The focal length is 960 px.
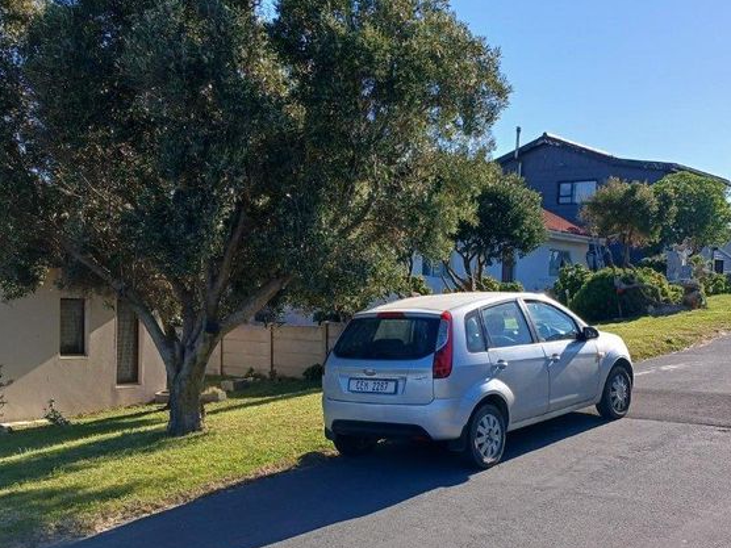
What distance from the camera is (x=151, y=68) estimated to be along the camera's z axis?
9324 millimetres

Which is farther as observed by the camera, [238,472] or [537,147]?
[537,147]

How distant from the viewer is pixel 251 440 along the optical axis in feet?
35.0

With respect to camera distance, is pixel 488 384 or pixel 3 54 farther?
pixel 3 54

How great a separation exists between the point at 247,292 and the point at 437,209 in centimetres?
266

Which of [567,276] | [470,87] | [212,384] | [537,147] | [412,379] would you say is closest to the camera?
[412,379]

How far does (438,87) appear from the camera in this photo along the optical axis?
10.6m

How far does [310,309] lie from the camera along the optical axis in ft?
42.7

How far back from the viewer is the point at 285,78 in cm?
994

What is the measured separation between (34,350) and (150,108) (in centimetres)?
985

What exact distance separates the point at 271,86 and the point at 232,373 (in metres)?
13.4

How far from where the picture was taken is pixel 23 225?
36.7ft

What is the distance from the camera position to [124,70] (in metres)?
9.85

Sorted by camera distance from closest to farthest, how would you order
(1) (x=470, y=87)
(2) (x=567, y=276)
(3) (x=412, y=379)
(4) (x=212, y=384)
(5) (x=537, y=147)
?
(3) (x=412, y=379), (1) (x=470, y=87), (4) (x=212, y=384), (2) (x=567, y=276), (5) (x=537, y=147)

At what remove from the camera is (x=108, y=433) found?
13.4m

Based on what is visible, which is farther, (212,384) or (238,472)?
(212,384)

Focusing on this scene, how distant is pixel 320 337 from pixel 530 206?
7.10 meters

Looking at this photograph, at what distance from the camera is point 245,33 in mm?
9698

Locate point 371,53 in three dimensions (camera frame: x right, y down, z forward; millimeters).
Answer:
(69, -2177, 9799)

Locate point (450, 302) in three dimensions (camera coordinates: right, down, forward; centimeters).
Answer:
(84, 29, 954)

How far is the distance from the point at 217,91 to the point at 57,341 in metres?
10.4

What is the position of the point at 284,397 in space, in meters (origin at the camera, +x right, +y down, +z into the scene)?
(-1.40, 2.15, 16.66)

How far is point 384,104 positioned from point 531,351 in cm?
299
